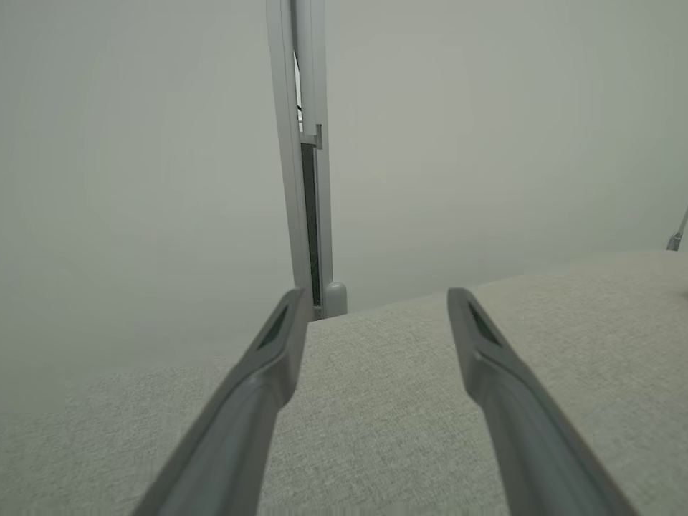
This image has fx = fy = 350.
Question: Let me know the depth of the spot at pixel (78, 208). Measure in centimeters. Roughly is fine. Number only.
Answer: 49

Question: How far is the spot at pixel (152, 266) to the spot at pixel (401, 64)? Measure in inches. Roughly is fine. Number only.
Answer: 19

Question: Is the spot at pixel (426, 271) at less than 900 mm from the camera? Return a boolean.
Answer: True

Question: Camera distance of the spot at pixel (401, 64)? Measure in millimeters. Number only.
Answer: 529

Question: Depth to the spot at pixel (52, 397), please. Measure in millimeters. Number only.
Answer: 255

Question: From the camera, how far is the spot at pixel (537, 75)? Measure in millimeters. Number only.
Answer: 593

